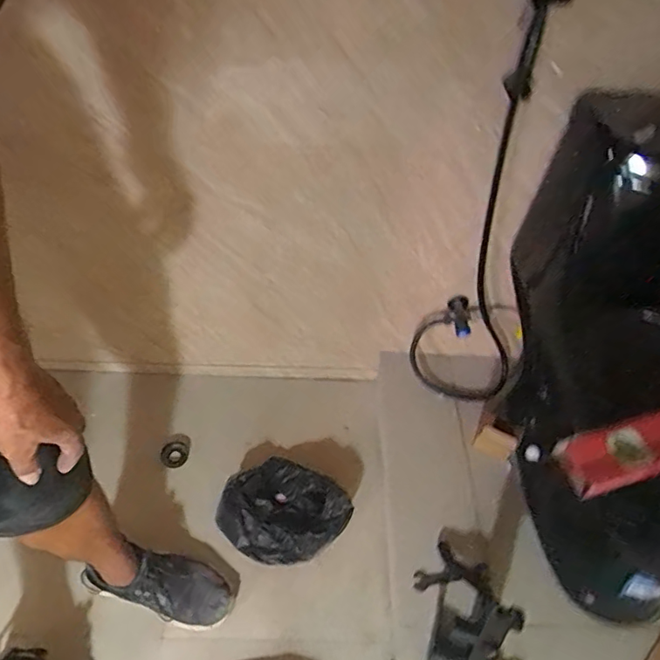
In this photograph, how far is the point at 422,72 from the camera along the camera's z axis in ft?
2.532

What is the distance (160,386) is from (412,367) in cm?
64.7

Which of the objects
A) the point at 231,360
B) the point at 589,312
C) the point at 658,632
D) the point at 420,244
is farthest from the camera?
the point at 231,360

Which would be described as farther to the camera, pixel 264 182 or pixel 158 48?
pixel 264 182

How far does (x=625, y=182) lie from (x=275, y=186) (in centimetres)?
58.5

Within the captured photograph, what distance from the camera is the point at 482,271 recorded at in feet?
3.642

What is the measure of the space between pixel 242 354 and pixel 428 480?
1.767ft

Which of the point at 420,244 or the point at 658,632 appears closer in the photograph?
the point at 658,632

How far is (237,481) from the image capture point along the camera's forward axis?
1147 mm

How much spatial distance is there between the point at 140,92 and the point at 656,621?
1.171m

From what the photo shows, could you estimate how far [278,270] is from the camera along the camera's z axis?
110.0 cm

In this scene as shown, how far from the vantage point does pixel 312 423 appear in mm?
1306

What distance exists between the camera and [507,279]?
1095 millimetres

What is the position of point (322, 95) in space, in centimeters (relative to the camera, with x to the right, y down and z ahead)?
(-1.2, -39.3, 87.1)

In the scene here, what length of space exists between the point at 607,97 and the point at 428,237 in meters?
0.400

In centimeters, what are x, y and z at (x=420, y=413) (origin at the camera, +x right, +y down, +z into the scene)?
(21.5, 19.8, 123.4)

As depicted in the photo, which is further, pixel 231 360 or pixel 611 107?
pixel 231 360

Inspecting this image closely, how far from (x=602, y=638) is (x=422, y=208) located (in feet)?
2.658

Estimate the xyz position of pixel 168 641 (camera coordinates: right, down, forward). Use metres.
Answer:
(-0.295, 0.570, 0.951)

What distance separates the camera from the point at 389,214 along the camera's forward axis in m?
1.006

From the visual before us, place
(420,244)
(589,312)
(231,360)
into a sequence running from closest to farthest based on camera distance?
(589,312)
(420,244)
(231,360)

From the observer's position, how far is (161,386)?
1.341 meters

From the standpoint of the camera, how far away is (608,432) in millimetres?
609
